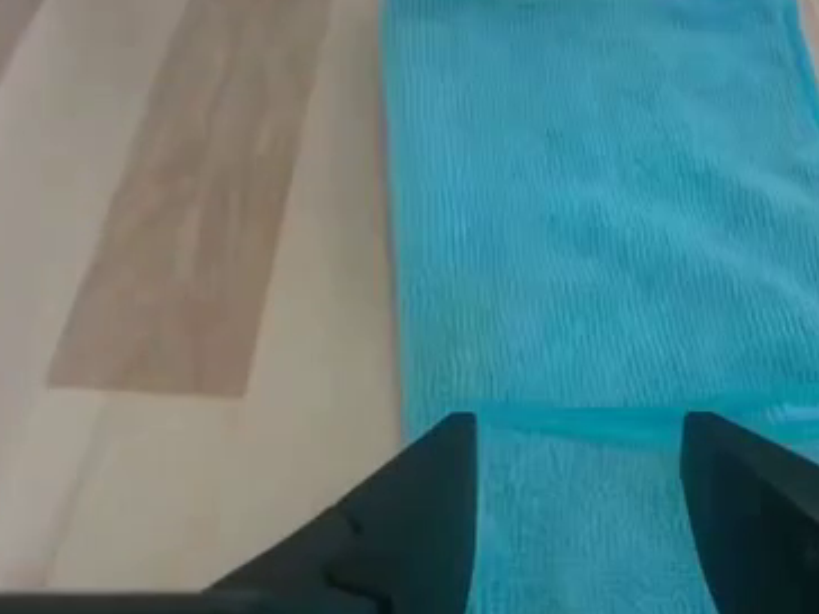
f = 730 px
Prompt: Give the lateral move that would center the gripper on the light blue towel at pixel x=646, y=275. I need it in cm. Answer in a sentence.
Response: The lateral shift required before the jaws line up with the light blue towel at pixel x=646, y=275 is 3 cm to the right.

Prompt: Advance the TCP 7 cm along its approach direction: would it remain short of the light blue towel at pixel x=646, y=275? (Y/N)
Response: Y

